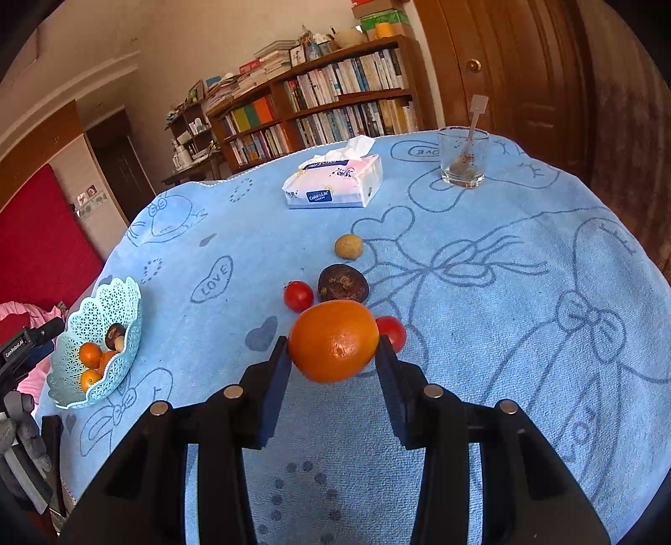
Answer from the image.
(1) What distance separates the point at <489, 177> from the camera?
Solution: 30.1 centimetres.
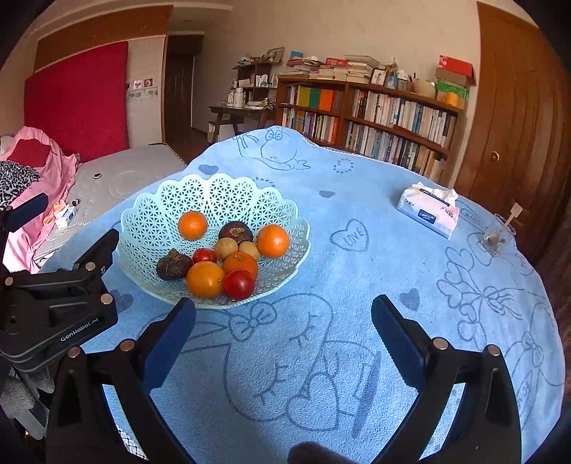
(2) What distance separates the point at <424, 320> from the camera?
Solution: 20.6 centimetres.
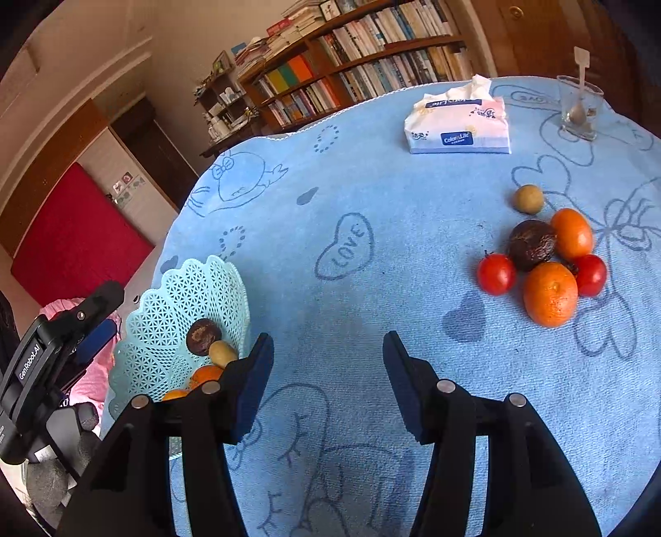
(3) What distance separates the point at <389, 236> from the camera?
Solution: 22.3 centimetres.
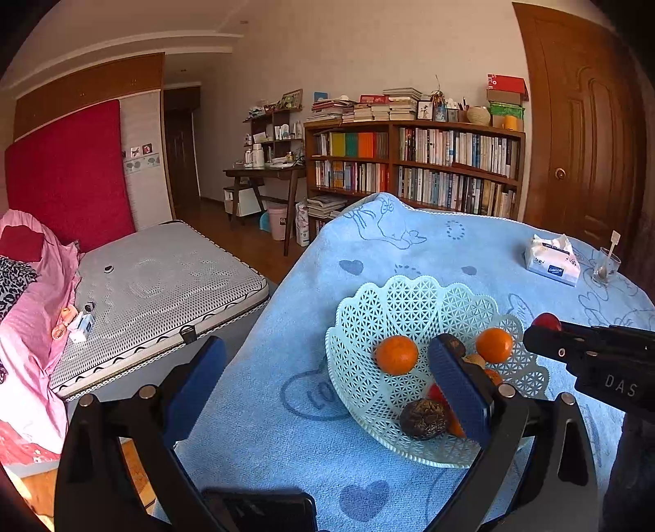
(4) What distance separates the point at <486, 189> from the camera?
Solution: 114.2 centimetres.
